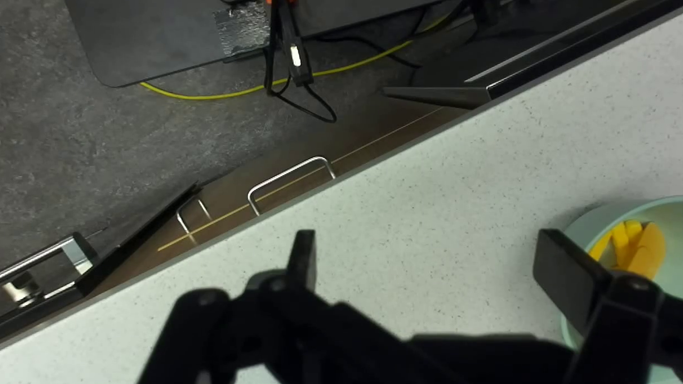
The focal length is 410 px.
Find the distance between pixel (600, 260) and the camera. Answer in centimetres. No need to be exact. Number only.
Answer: 40
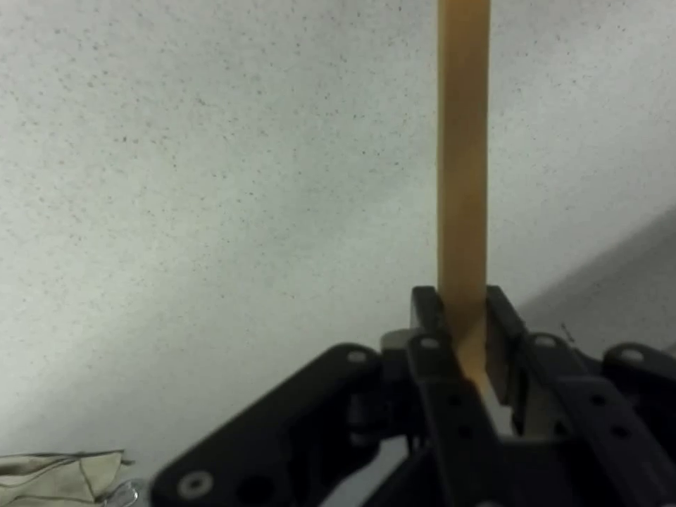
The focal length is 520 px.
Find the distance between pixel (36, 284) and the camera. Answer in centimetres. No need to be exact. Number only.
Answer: 37
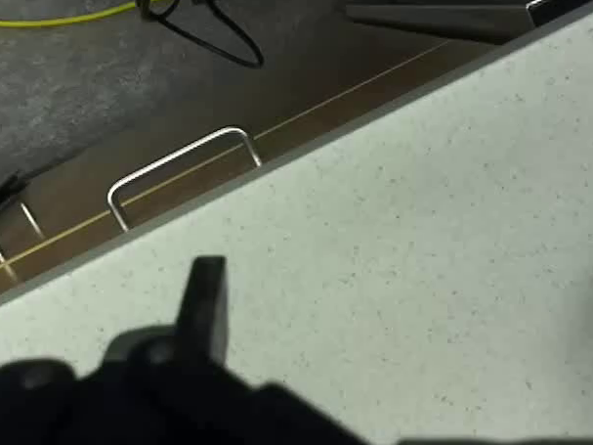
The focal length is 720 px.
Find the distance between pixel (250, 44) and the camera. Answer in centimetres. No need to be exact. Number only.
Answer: 129
